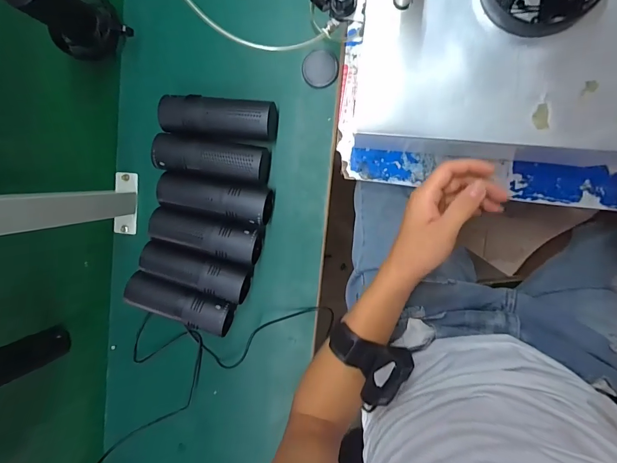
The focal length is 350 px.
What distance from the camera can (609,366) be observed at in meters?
0.45

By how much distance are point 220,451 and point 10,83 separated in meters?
0.72

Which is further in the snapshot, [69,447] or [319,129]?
[69,447]

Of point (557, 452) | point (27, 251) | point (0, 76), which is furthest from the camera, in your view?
point (27, 251)

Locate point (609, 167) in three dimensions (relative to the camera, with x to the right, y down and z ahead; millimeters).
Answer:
(392, -86, 484)

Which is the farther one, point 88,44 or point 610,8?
point 88,44

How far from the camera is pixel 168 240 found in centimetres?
50.7

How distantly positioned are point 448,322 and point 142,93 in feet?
1.78

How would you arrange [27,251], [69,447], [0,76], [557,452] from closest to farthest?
[557,452], [0,76], [27,251], [69,447]

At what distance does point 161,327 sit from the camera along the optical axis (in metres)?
0.59

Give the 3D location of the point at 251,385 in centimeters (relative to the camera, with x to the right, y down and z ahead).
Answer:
(-9.8, 25.6, 60.5)

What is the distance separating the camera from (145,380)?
0.59 meters

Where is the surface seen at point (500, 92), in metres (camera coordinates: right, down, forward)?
(0.183, -0.134, 0.343)

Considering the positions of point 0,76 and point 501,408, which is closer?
point 501,408

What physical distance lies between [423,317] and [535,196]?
22.7cm

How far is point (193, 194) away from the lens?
0.49 meters

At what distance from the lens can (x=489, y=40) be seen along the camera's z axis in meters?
0.34

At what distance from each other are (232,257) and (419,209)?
0.26m

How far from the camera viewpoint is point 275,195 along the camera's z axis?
0.53m

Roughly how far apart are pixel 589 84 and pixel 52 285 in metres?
1.26

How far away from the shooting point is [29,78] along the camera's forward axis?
0.58m

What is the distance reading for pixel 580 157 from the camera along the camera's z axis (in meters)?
0.48

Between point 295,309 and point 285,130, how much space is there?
27.0 cm
